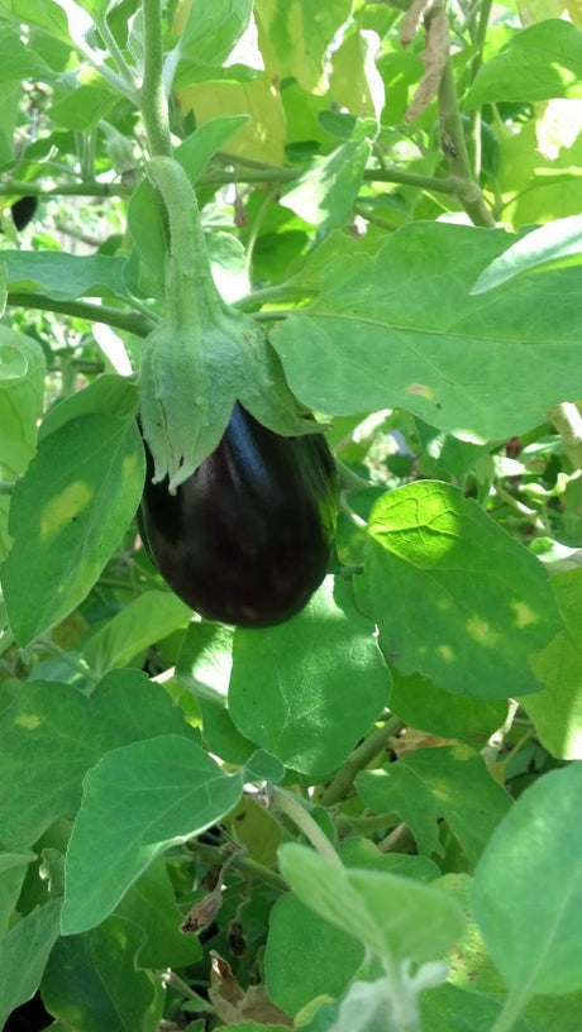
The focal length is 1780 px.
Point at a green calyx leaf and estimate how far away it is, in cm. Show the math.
Pixel: (203, 352)
Edges: (172, 159), (213, 450)
Apparent size = sqrt((213 - 172)^2 + (450 - 159)^2) = 294 px
Physical size ≈ 11.6 cm
Distance from the camera = focal length * physical size / apparent size = 1780 * 11.6 / 294 = 70.2 cm
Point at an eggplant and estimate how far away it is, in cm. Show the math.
Pixel: (247, 524)
Edges: (189, 605), (313, 435)
Apparent size = sqrt((313 - 189)^2 + (605 - 435)^2) = 210 px
Physical size ≈ 8.5 cm
Distance from the camera = focal length * physical size / apparent size = 1780 * 8.5 / 210 = 72.0 cm
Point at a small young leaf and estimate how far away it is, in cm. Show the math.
Pixel: (454, 592)
Edges: (383, 496), (530, 691)
Apparent size = sqrt((530 - 383)^2 + (691 - 496)^2) = 244 px
Physical size ≈ 10.1 cm
Distance from the camera = focal length * physical size / apparent size = 1780 * 10.1 / 244 = 73.7 cm
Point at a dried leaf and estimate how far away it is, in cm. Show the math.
Pixel: (432, 65)
Edges: (413, 120), (443, 10)
Apparent size = sqrt((443 - 413)^2 + (120 - 10)^2) = 114 px
Physical size ≈ 5.5 cm
Distance from the camera = focal length * physical size / apparent size = 1780 * 5.5 / 114 = 85.9 cm
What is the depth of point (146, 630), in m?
0.91
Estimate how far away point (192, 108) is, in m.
0.97
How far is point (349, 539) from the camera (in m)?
0.79
